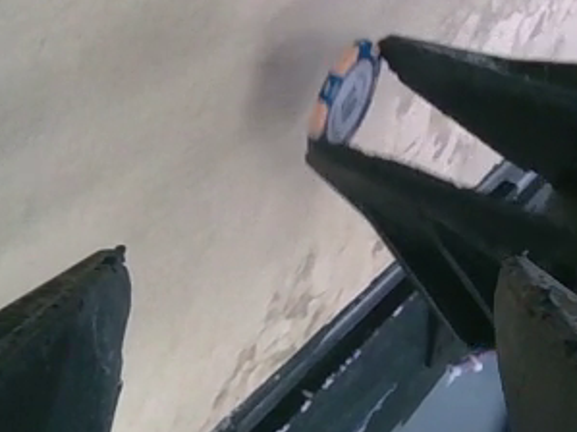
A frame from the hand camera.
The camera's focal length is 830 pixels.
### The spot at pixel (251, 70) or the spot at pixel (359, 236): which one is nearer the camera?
That would be the spot at pixel (251, 70).

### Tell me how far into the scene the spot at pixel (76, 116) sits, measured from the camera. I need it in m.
Looks like 0.208 meters.

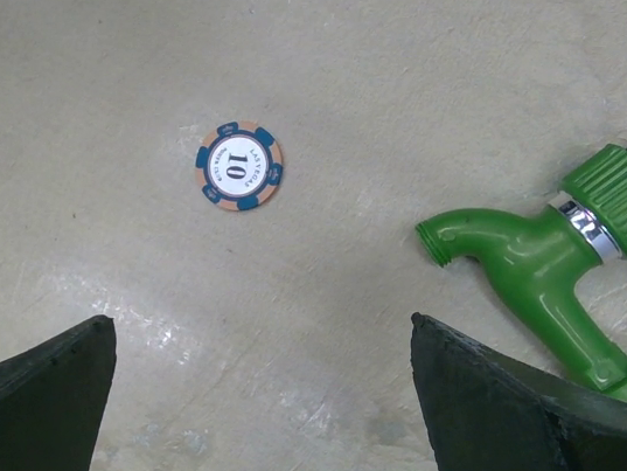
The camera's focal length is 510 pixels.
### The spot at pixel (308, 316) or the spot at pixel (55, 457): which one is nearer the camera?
That would be the spot at pixel (55, 457).

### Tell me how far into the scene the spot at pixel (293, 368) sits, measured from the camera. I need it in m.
Looks like 0.223 meters.

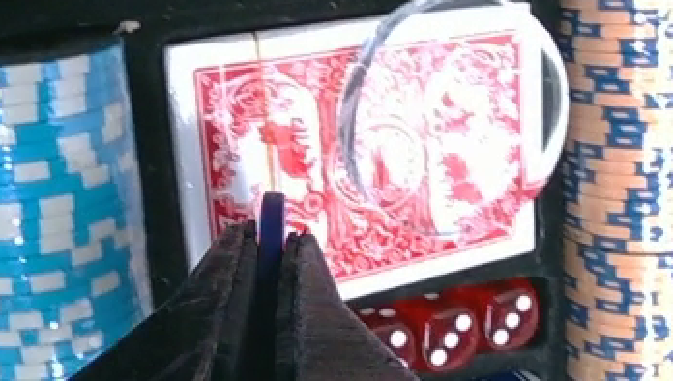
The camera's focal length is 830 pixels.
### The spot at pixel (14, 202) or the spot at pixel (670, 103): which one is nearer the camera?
That would be the spot at pixel (14, 202).

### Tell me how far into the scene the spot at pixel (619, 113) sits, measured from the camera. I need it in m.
Looks like 0.202 meters.

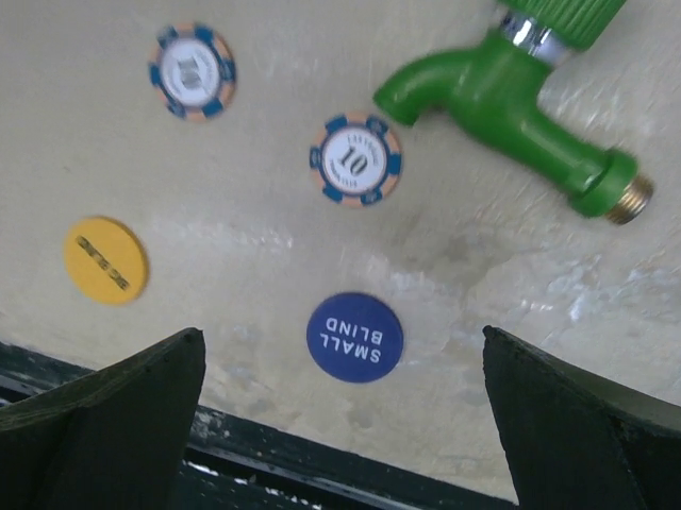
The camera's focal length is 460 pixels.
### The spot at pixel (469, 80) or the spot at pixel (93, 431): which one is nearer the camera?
That would be the spot at pixel (93, 431).

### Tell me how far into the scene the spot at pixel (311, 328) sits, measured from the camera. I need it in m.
Looks like 0.229 meters.

